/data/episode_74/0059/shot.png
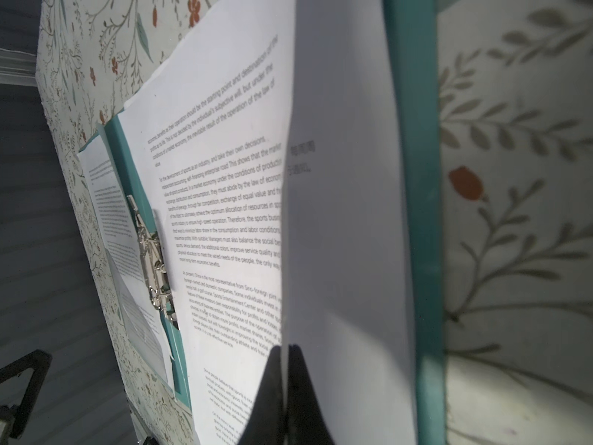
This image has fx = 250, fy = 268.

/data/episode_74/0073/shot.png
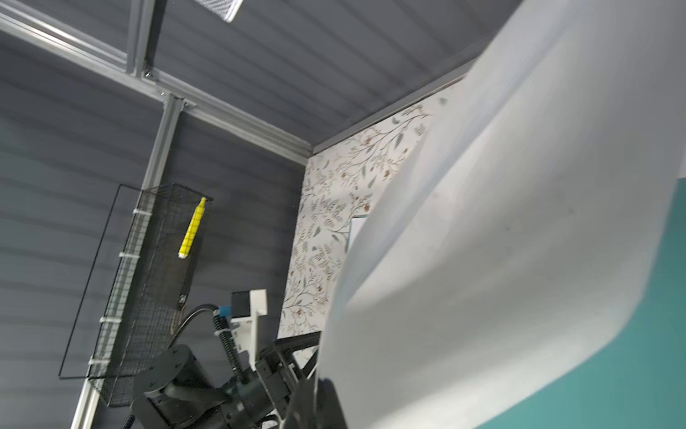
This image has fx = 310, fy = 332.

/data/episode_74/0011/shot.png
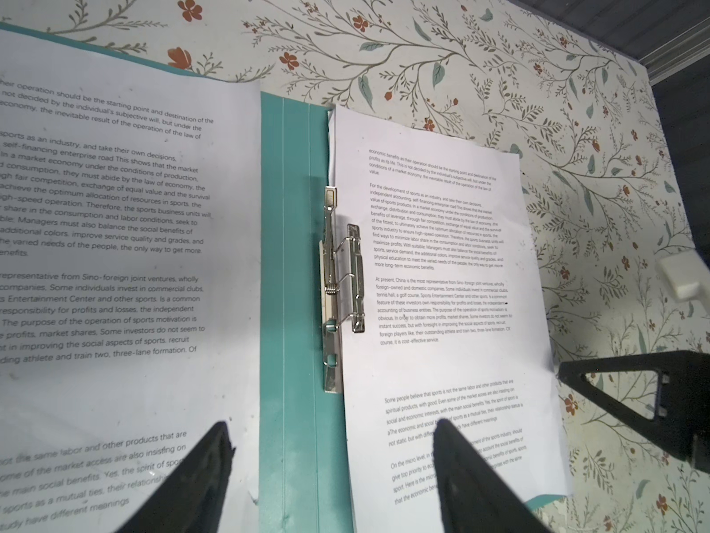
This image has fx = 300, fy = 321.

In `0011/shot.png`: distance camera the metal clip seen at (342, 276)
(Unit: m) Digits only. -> 0.206
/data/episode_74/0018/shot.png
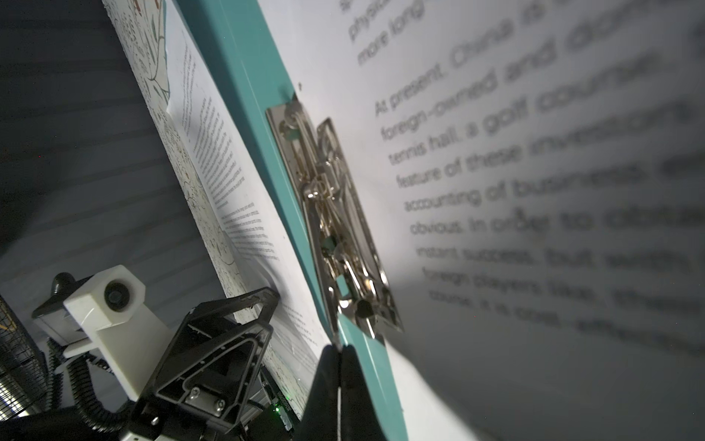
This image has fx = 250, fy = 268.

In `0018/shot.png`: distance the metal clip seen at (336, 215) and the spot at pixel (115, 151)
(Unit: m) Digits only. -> 0.597
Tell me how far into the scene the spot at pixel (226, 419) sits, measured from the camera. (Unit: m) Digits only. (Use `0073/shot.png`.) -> 0.343
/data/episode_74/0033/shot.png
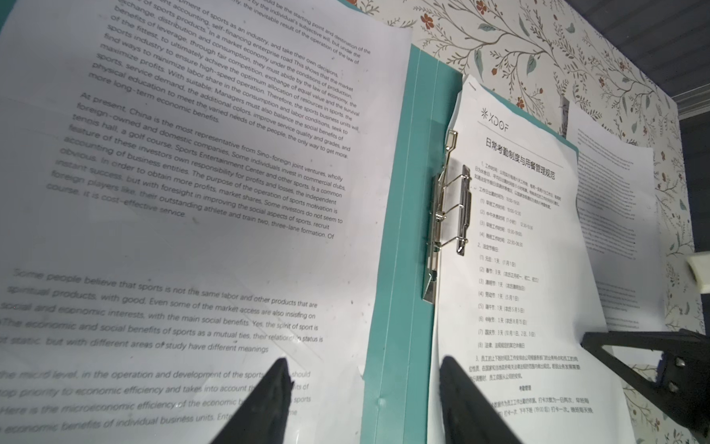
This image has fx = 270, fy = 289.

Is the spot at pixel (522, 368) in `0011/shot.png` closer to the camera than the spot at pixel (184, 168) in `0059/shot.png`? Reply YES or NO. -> NO
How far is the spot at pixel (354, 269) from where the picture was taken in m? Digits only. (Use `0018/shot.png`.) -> 0.094
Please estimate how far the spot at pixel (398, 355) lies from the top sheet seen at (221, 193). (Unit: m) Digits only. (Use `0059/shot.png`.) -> 0.113
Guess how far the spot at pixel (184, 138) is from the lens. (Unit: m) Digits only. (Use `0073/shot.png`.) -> 0.722
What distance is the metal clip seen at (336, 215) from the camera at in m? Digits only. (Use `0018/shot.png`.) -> 0.090
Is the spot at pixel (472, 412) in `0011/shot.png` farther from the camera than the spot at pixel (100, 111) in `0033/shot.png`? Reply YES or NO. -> YES
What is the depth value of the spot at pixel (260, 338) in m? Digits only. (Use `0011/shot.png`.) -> 0.186
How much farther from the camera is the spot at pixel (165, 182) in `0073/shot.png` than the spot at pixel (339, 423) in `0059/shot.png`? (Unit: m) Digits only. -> 0.566
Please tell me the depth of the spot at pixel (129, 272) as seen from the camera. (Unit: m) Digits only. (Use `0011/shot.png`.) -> 0.160
